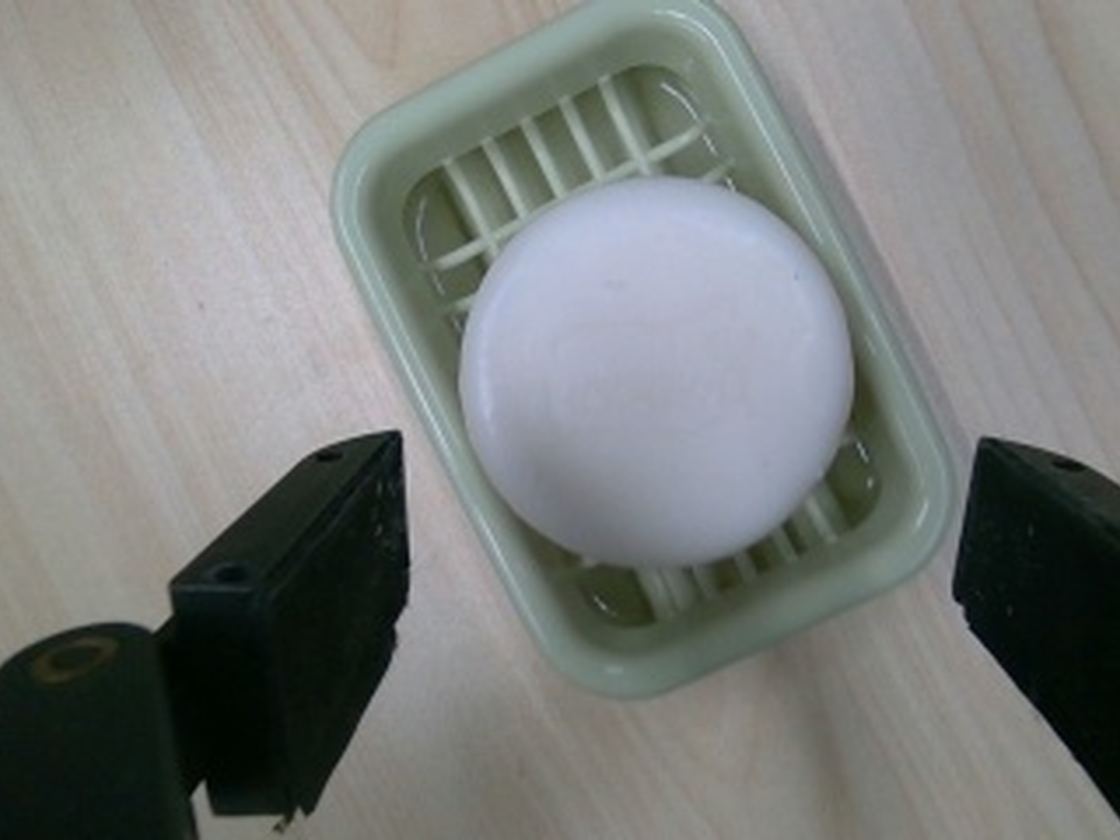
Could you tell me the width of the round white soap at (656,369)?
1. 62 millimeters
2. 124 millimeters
1
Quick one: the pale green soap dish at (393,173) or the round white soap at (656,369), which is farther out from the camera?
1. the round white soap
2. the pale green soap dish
2
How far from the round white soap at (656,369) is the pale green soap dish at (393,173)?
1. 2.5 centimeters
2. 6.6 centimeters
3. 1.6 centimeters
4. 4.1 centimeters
2
